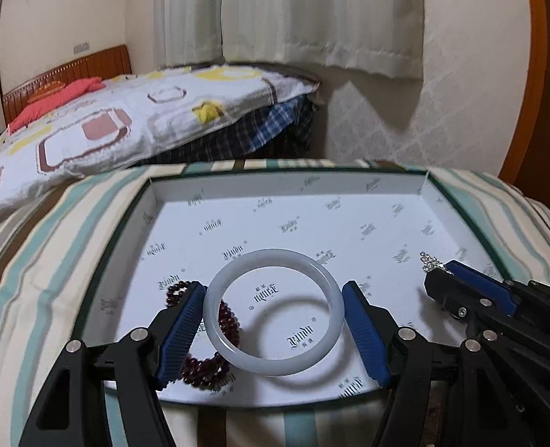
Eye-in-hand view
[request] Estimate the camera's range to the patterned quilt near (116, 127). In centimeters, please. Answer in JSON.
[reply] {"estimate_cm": 46.7}
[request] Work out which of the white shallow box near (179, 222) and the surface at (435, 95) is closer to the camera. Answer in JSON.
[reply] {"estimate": "white shallow box near (179, 222)"}
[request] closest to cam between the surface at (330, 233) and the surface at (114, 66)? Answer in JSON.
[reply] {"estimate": "surface at (330, 233)"}
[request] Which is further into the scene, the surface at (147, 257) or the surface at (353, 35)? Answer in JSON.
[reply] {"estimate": "surface at (353, 35)"}
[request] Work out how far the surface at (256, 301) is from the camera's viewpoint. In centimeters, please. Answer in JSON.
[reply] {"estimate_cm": 16.7}
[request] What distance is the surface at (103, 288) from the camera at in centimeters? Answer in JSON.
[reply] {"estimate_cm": 14.4}
